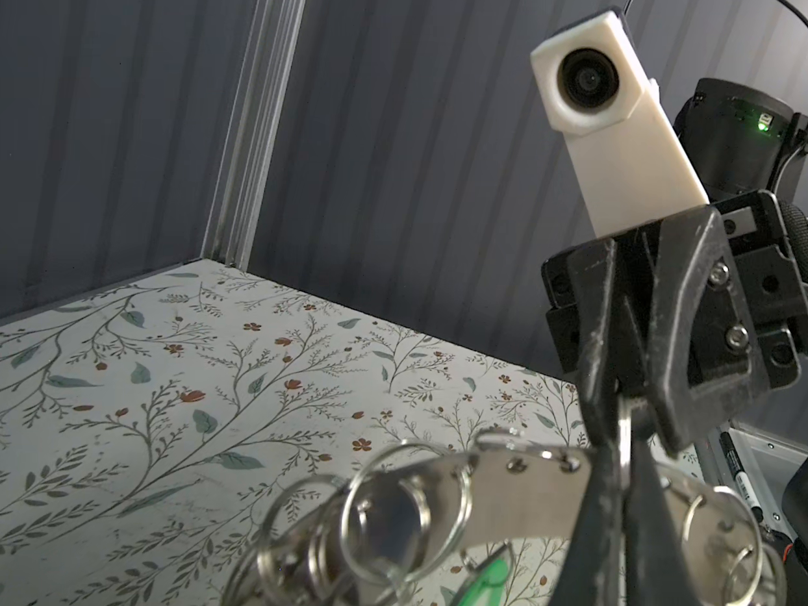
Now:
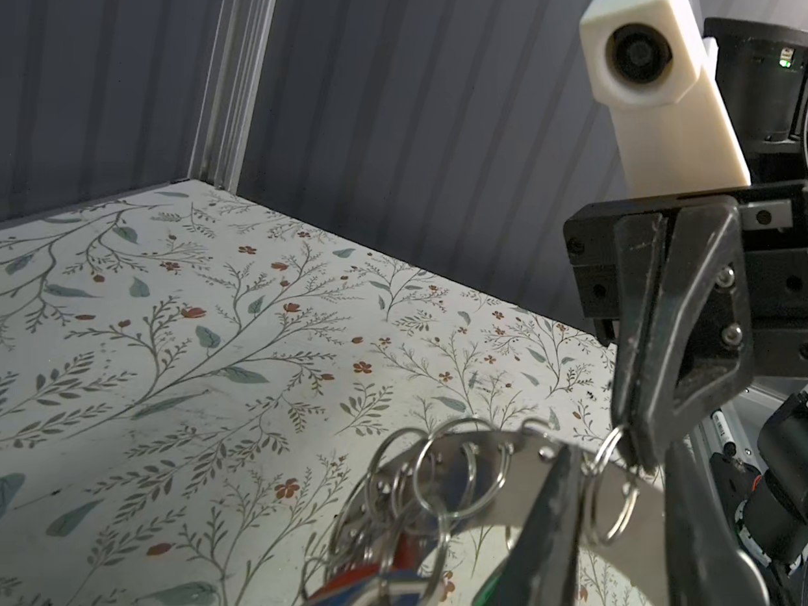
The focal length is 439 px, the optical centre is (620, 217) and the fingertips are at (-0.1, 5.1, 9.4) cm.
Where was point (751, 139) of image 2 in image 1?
[722, 191]
